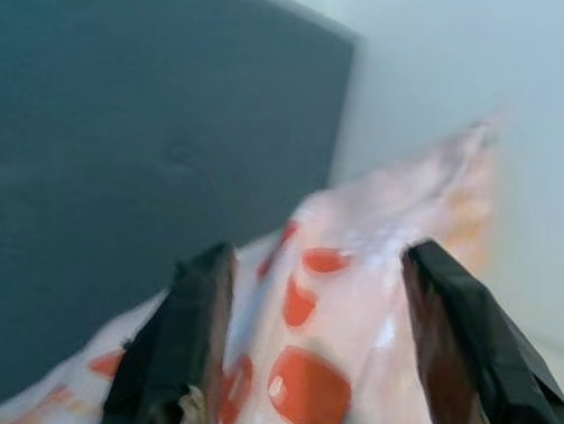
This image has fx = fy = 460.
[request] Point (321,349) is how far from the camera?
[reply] 0.143 m
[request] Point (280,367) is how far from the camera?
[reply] 0.134 m
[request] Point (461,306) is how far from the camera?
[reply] 0.082 m
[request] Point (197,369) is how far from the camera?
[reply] 0.072 m
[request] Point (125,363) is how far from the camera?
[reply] 0.073 m
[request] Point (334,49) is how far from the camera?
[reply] 0.811 m
